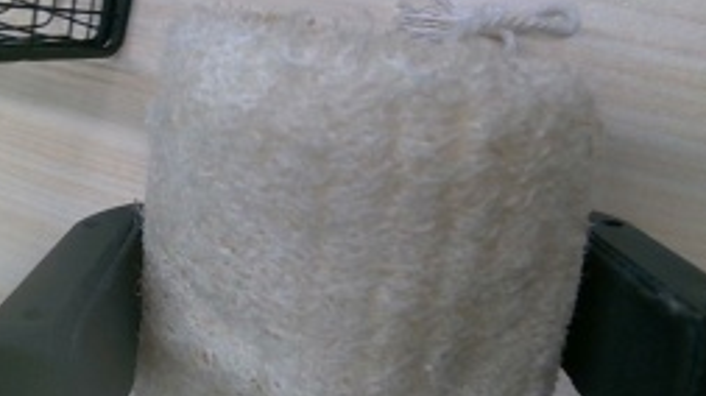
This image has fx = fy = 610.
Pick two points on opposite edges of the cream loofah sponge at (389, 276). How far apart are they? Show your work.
True size ~ 5.4 cm
Endpoints: (146, 262), (575, 287)
Size in the image = sqrt((575 - 146)**2 + (287 - 262)**2) = 430 px
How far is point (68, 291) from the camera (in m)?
0.073
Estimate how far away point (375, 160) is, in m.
0.064
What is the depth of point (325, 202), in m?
0.066
